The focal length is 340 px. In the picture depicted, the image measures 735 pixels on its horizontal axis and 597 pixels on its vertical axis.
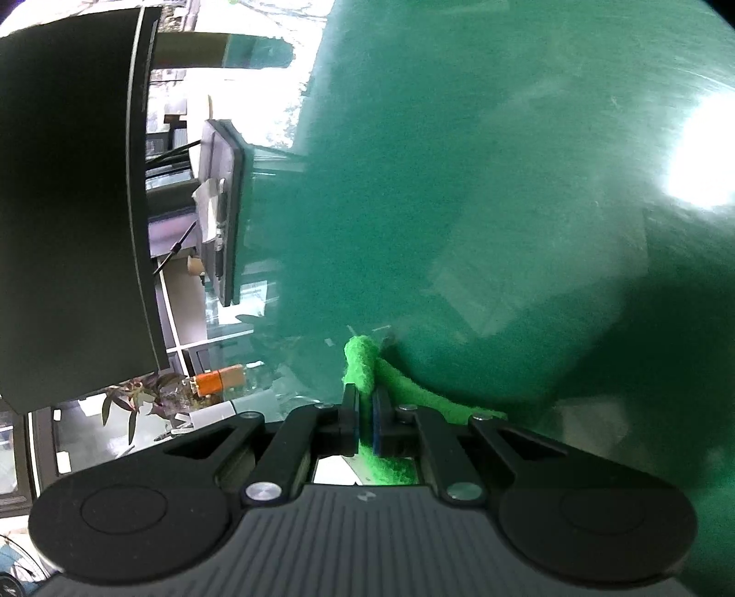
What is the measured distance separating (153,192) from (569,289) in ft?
1.59

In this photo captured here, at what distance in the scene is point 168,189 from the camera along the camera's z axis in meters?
0.40

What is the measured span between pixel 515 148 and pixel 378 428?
4.12 inches

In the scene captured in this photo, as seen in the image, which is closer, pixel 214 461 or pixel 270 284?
pixel 214 461

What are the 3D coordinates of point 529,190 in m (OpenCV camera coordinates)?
(0.057, -0.042, 0.104)

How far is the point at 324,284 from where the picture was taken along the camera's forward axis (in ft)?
0.76

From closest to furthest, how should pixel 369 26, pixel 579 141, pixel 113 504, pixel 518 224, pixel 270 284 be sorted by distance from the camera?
pixel 113 504 → pixel 579 141 → pixel 518 224 → pixel 369 26 → pixel 270 284

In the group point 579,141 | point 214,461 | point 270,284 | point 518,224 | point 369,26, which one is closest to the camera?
point 214,461

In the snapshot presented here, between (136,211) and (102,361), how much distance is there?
0.26 m

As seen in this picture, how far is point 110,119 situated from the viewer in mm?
224

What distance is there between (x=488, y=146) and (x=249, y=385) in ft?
1.47

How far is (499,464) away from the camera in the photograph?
0.07m

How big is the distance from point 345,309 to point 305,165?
0.342ft

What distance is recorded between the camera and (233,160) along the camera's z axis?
0.31 meters

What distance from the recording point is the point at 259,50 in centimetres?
25.0

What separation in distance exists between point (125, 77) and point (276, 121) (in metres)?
0.17

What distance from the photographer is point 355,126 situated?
17.0cm

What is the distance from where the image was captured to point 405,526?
47 mm

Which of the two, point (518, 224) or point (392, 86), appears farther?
point (392, 86)

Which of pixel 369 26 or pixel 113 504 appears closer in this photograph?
pixel 113 504

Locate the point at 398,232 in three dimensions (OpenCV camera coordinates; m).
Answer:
(0.016, -0.039, 0.163)

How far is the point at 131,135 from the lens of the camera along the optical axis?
0.25 metres

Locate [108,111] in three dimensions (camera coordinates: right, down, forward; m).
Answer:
(-0.248, -0.194, 0.217)
